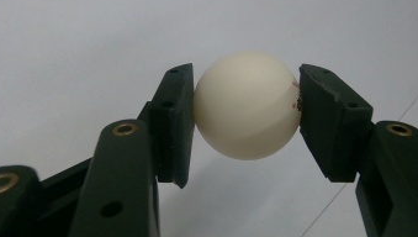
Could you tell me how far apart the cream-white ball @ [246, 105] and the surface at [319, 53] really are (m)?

About 0.158 m apart.

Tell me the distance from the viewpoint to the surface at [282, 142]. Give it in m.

The depth is 0.109 m.

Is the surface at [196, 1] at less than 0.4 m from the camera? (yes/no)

Yes

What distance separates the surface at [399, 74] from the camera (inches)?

The depth is 9.2 in.

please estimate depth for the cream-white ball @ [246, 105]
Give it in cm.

10.0 cm or so.

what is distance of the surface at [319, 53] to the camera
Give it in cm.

It's 22.6 cm away.

